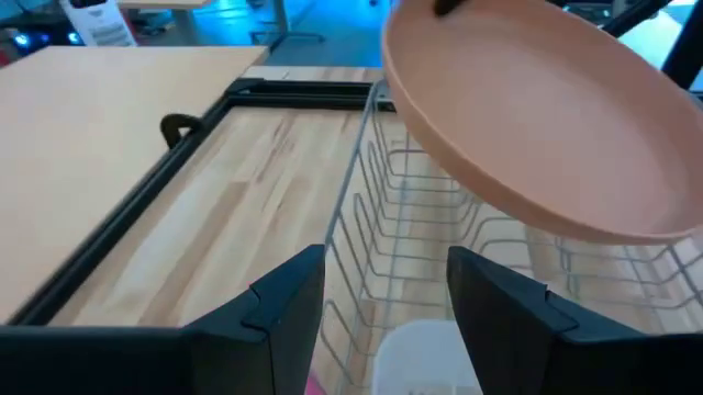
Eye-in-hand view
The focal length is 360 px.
Centering the tool tip on the orange-tan plate located at (540, 111) calls for a sideways translation of 10.8 centimetres to the right.
Aligning the fingers with the orange-tan plate located at (540, 111), as seen in the wrist camera, takes a vertical move of 3.2 centimetres up.
The orange-tan plate located at (540, 111) is at a depth of 22.5 centimetres.
